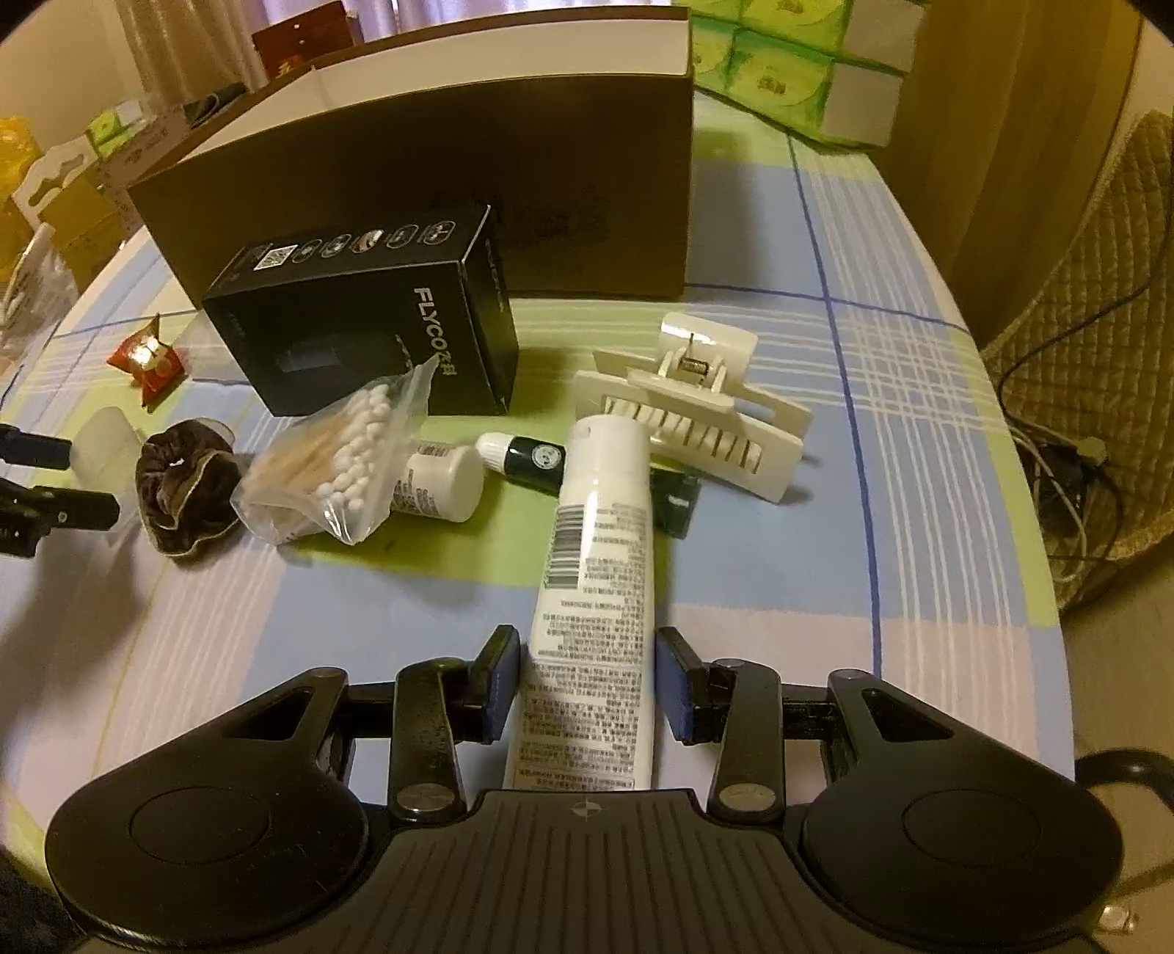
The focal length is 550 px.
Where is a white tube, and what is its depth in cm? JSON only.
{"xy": [585, 733], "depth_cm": 12.0}
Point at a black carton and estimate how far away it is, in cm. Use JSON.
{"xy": [320, 312], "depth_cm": 18.6}
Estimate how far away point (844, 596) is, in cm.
17.4
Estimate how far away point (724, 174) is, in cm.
33.4
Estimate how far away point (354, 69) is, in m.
0.34
